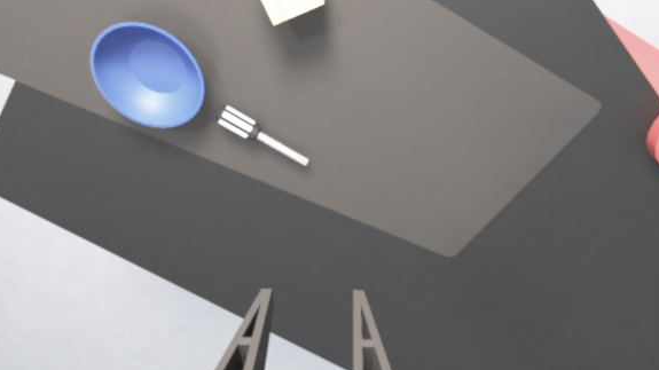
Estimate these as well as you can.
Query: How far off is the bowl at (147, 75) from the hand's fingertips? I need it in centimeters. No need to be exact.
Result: About 40 centimeters.
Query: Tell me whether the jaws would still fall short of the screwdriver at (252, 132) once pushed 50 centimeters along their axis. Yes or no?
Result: No.
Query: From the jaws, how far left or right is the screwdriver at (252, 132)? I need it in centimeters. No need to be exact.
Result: 9 centimeters to the left, approximately.
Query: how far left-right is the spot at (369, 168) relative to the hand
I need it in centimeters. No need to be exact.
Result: 4 centimeters to the right or so.
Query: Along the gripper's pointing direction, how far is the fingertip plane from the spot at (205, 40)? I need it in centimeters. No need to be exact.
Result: The spot at (205, 40) is 34 centimeters ahead.
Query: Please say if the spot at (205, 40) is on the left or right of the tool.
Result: Easy: left.
